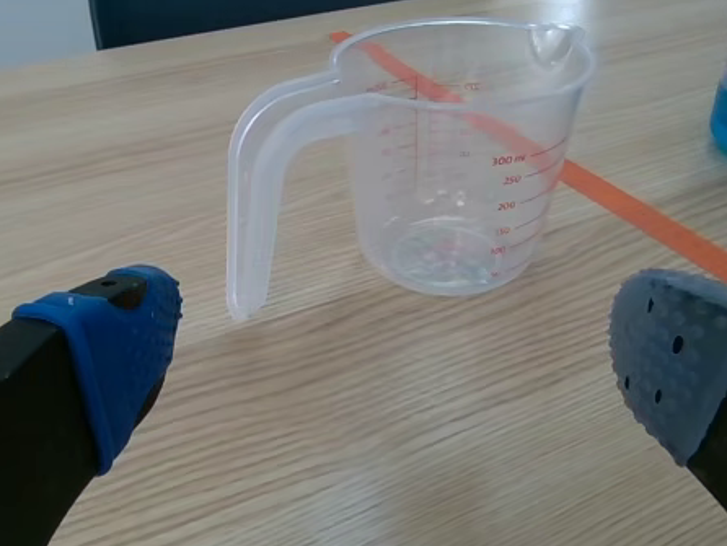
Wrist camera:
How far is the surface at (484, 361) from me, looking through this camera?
Roughly 23.5 centimetres
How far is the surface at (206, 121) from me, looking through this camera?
Roughly 41.9 centimetres
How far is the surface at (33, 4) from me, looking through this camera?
Roughly 108.0 centimetres
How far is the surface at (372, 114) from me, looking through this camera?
Roughly 21.0 centimetres
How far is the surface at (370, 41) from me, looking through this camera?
Roughly 25.6 centimetres
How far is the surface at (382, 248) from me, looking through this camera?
Roughly 26.0 centimetres
